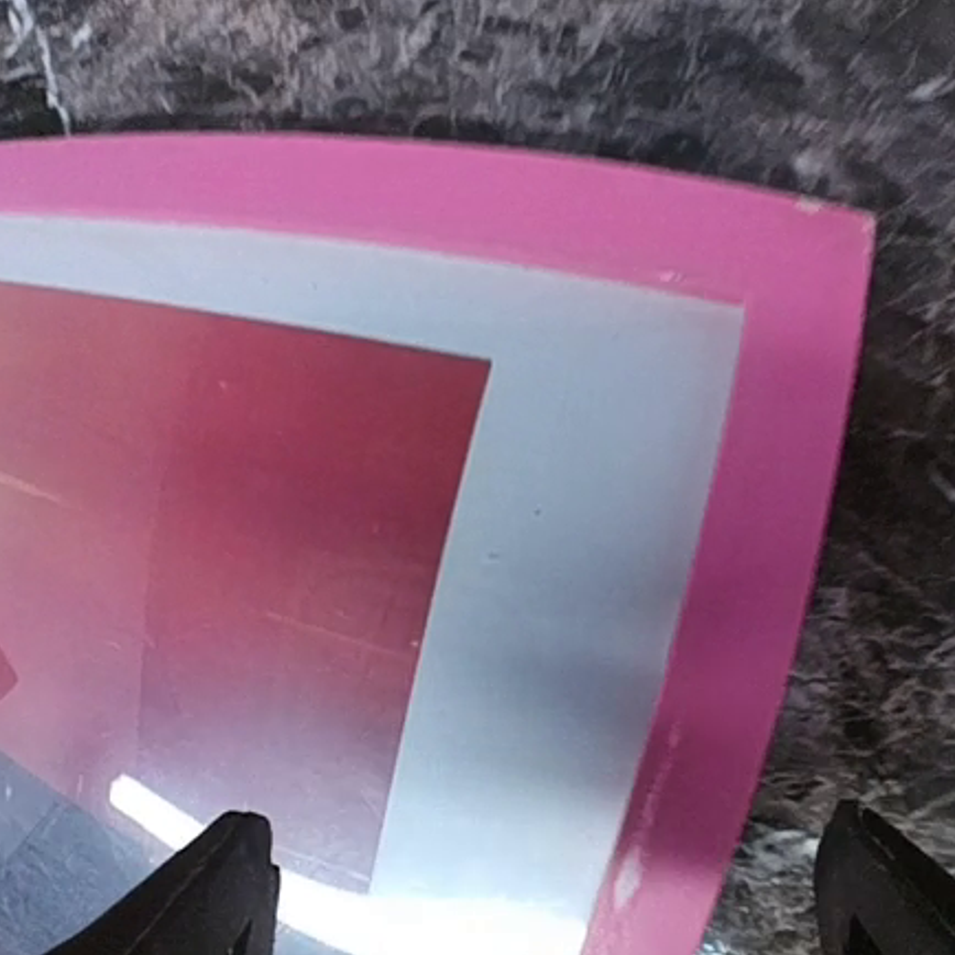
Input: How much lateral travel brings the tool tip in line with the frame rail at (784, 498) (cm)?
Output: right 3.9 centimeters
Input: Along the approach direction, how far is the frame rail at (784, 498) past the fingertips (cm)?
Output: approximately 4.5 centimeters
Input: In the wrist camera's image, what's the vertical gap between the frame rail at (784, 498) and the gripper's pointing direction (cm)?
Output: up 3.2 centimeters
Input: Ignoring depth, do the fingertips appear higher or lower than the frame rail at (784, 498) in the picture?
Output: lower
